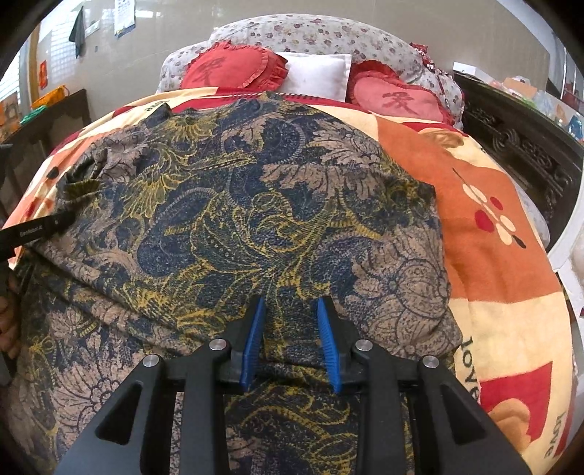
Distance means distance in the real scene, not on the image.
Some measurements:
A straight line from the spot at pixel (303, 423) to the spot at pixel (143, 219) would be 7.0 in long.
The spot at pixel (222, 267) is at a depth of 5.0 in.
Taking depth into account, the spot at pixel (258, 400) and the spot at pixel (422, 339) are 3.6 in apart.
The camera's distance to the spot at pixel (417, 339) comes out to 4.0 in.
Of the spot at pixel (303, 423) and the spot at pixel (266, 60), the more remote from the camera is the spot at pixel (266, 60).
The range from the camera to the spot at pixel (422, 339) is 4.0 in.
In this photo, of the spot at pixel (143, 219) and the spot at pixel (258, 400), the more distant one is the spot at pixel (143, 219).
